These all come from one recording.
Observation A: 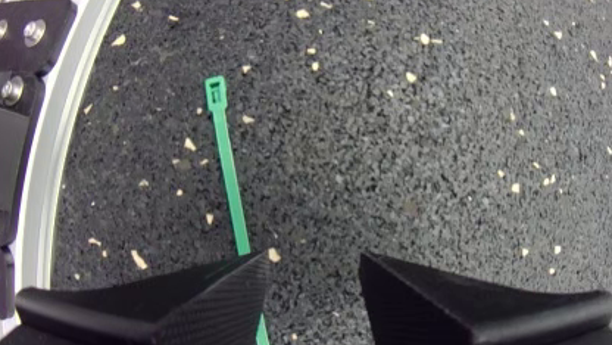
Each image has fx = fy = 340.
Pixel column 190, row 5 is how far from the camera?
approx. 14.1 cm
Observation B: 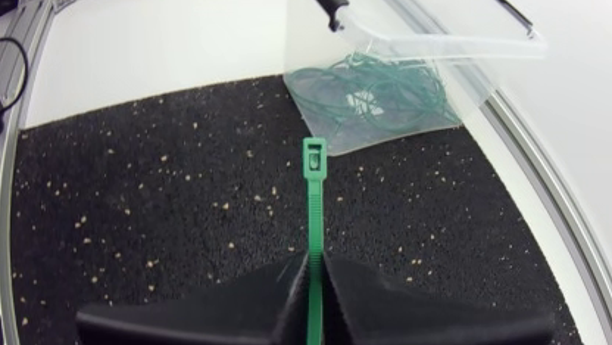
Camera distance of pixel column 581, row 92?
approx. 35.5 cm
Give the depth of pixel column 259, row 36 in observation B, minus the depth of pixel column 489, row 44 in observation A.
34.6 cm
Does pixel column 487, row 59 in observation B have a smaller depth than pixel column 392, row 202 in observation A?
nope
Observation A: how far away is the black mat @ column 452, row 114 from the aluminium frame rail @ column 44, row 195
approx. 19.3 cm
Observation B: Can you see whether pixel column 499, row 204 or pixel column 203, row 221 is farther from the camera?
pixel column 499, row 204
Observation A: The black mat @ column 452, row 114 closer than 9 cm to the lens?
nope
